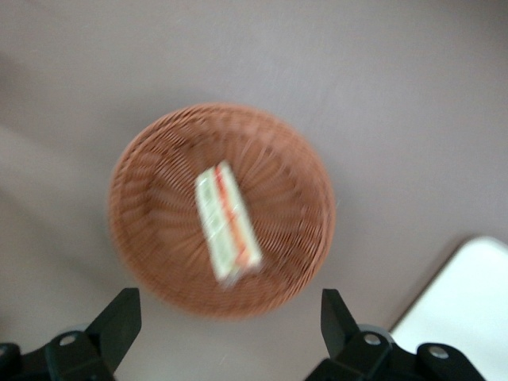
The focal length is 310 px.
[request] With the gripper camera view in mind, would the basket seen at [150, 198] be narrower than 20 cm? (yes/no)
[reply] no
[request] Which side of the sandwich is the basket seen at [150, 198] on in the image, left or right?
[reply] left
